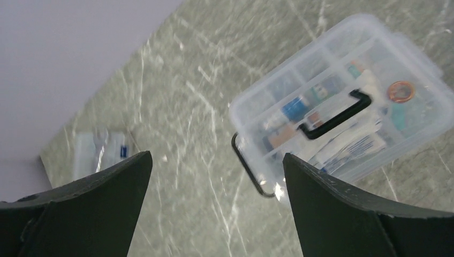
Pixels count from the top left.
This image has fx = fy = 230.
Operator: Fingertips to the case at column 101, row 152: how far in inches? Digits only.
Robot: 17.1
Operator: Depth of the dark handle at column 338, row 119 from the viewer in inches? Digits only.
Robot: 9.6
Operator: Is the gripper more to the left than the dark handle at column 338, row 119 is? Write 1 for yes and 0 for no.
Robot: 1
